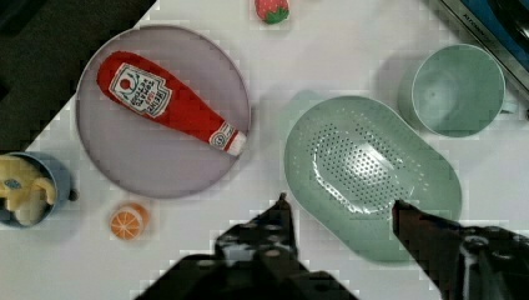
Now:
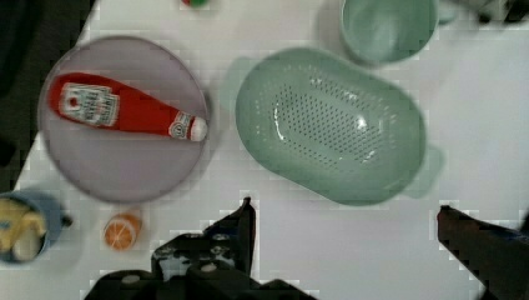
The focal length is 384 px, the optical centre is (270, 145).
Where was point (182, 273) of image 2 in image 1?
on the gripper
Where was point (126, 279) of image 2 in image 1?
on the gripper
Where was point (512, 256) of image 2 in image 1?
on the gripper
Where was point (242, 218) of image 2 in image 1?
on the gripper
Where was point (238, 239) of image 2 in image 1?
on the gripper
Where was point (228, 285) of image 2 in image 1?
on the gripper
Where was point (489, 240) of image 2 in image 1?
on the gripper
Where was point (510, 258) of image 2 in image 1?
on the gripper
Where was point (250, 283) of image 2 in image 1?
on the gripper
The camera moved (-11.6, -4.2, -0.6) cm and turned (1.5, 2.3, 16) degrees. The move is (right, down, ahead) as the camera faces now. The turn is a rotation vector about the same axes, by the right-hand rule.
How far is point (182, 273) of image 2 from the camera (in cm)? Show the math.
Same point in image 1: it moves with the camera, so can't triangulate
Depth by eye: about 10.5 cm
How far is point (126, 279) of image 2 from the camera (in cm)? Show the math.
Same point in image 1: it moves with the camera, so can't triangulate
Depth by eye: about 9.6 cm
